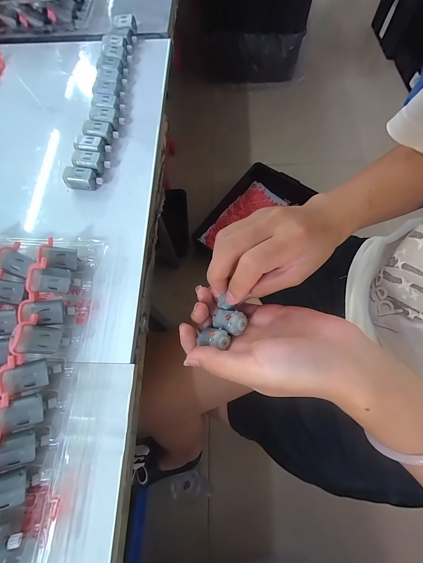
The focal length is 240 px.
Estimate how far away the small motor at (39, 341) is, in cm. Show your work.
Opposite edges: (10, 338), (62, 340)
Physical size ≈ 3.8 cm
Apparent size = √((62 − 10)² + (340 − 338)²) = 52 px
Distance from the camera = focal length × physical size / apparent size = 240 × 3.8 / 52 = 17.5 cm
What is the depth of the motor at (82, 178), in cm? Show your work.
Opposite edges: (62, 176), (102, 181)
Physical size ≈ 3.9 cm
Apparent size = √((102 − 62)² + (181 − 176)²) = 40 px
Distance from the camera = focal length × physical size / apparent size = 240 × 3.9 / 40 = 23.4 cm
